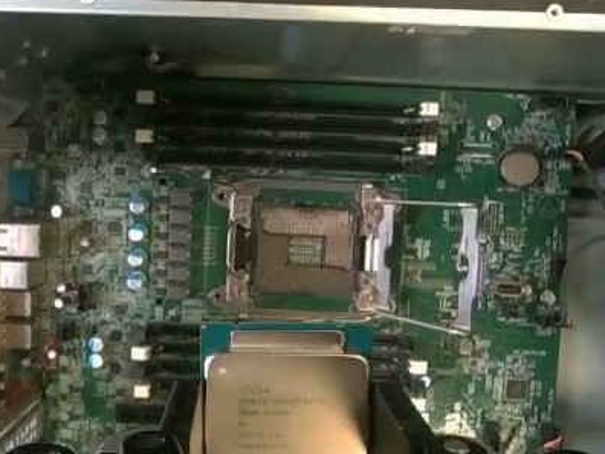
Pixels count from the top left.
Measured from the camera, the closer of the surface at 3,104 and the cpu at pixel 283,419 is the cpu at pixel 283,419.
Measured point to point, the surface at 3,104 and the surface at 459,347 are 10.5 inches apart.
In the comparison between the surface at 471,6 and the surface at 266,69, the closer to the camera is the surface at 471,6.
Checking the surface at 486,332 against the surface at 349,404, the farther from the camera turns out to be the surface at 486,332.
